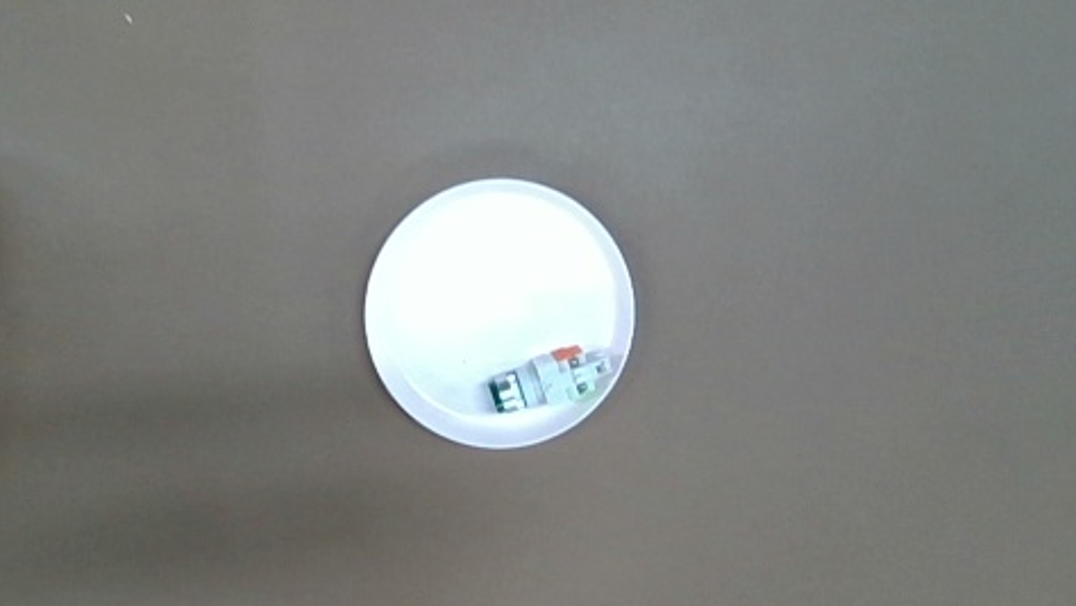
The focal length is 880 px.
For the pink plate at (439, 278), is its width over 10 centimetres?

Yes

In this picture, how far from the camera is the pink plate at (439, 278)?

0.608 metres

